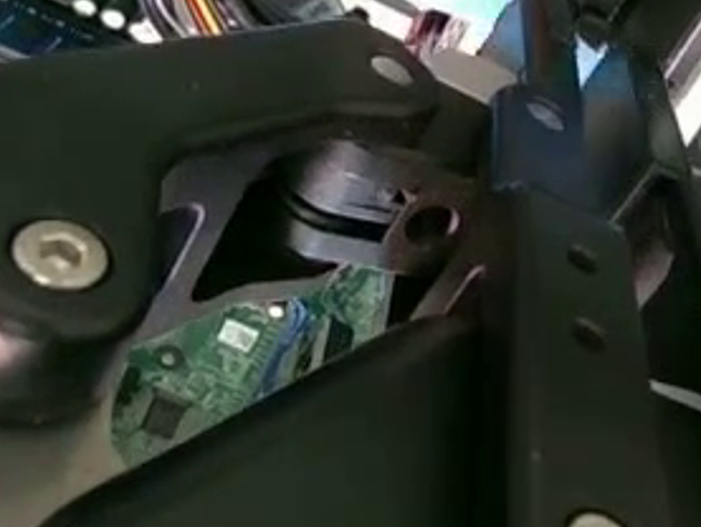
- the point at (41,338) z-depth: 70 mm
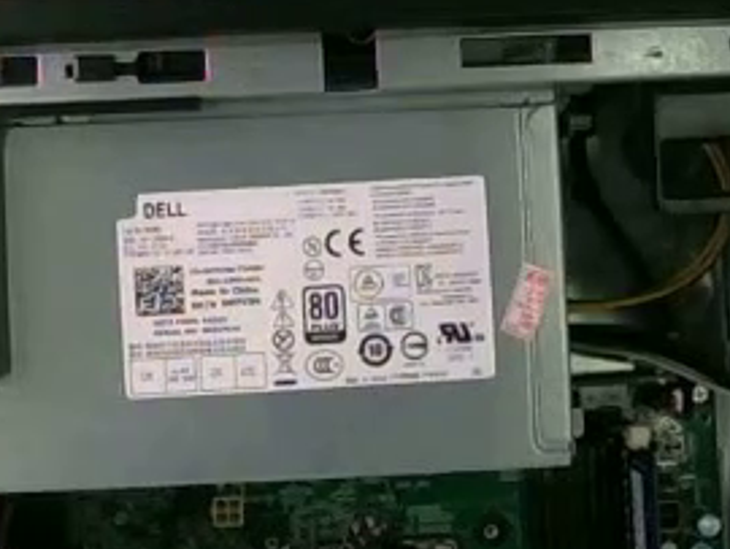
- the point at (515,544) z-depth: 377 mm
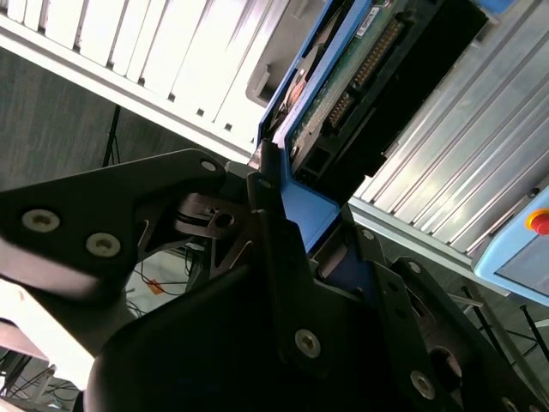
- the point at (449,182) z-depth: 492 mm
